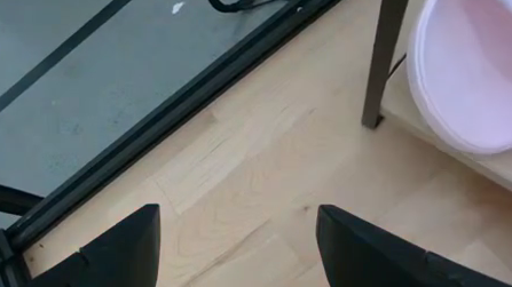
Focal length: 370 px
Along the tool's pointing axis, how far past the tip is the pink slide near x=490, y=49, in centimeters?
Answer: Roughly 10.3 cm
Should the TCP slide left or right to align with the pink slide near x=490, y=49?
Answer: Right
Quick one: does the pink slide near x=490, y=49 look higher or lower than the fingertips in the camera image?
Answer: Higher
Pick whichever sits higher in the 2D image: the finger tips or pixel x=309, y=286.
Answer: The finger tips
